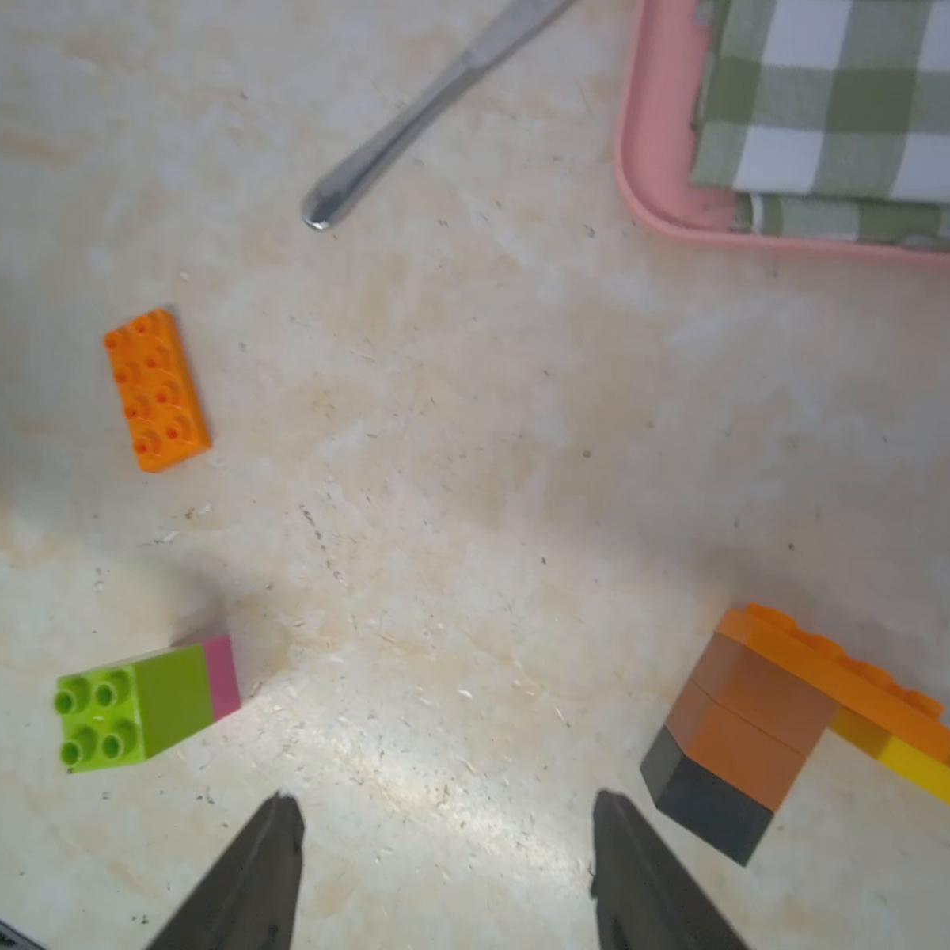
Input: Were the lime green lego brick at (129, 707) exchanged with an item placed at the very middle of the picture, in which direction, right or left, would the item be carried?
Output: left
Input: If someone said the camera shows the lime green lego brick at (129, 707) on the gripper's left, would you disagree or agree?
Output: agree
